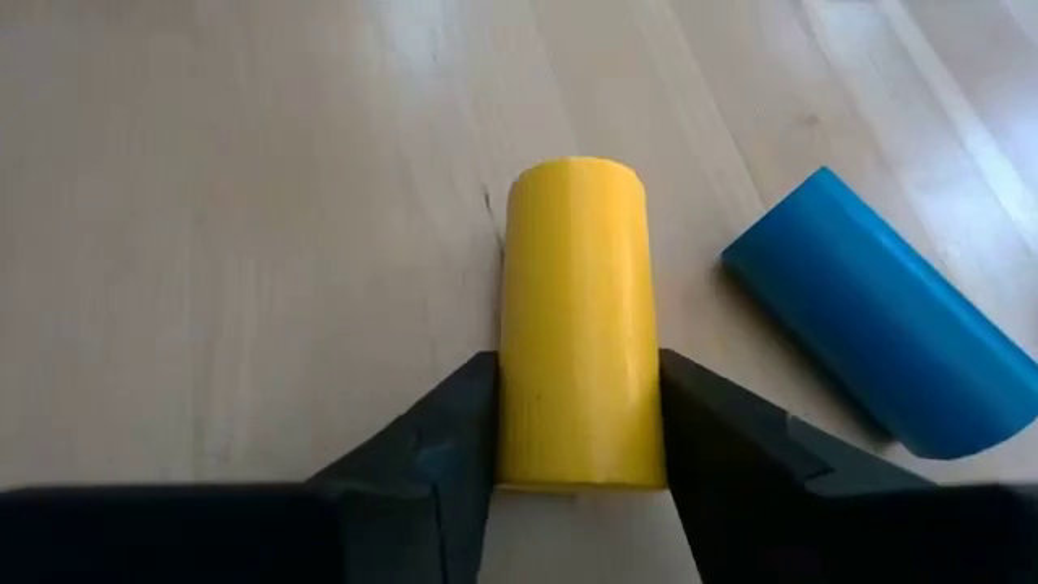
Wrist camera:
If you faced the camera, which of your ears, left or right, would be farther from the blue cylinder near (870, 317)? Return JSON.
Answer: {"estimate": "right"}
Scanning the photo from its right edge to its left, does the centre come after or before the blue cylinder near (870, 317)? Return JSON.
Answer: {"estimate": "after"}
